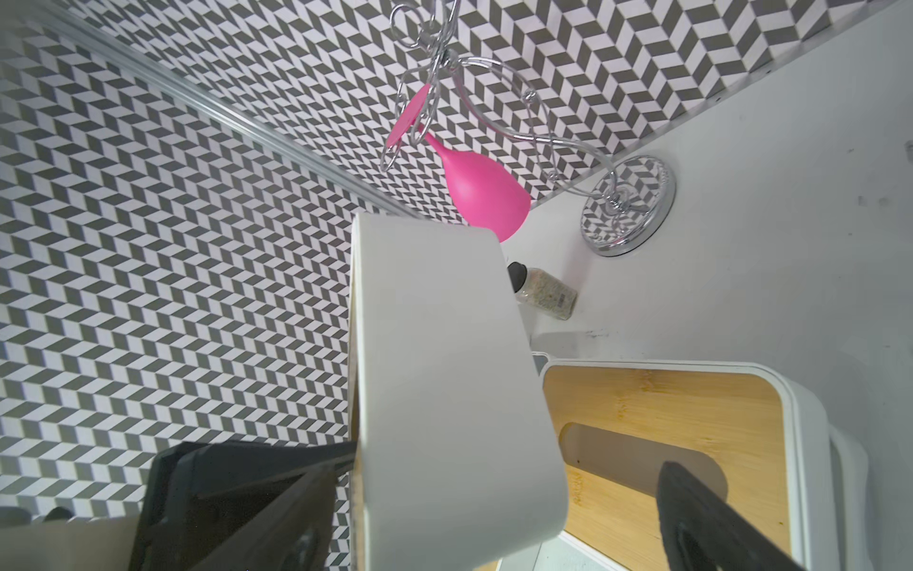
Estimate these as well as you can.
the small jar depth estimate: 18.0 inches
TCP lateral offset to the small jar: 3.5 inches to the right
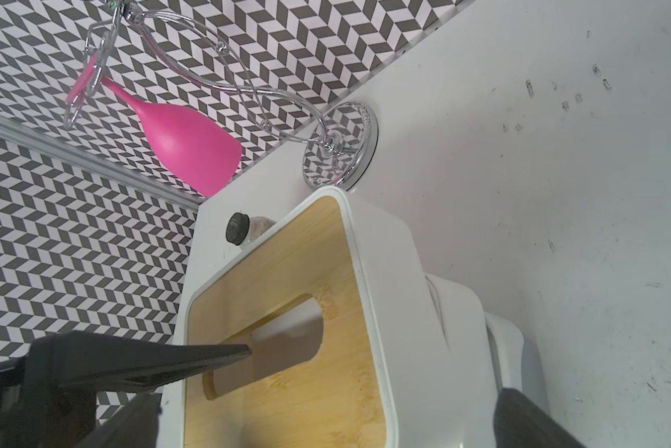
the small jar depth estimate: 19.0 inches
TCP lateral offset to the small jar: 3.5 inches to the left
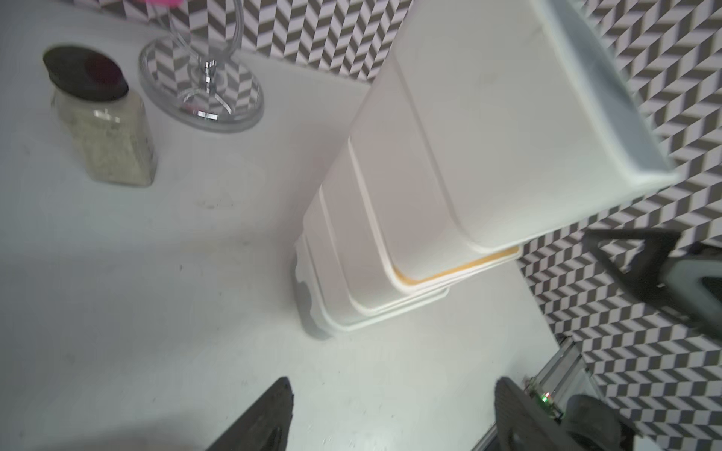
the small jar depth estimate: 8.2 inches
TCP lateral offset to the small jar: 9.1 inches to the left
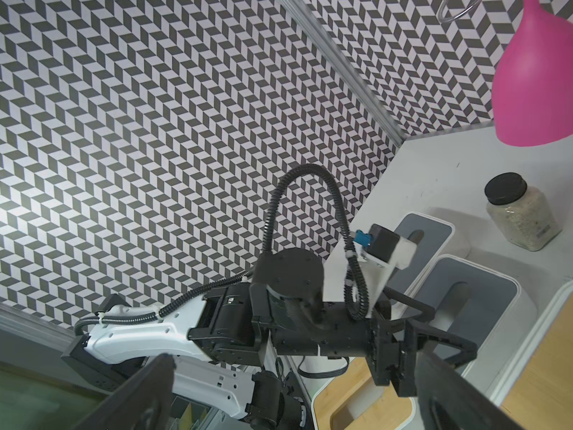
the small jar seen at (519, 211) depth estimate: 12.2 inches
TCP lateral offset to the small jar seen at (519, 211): 12.0 inches to the right
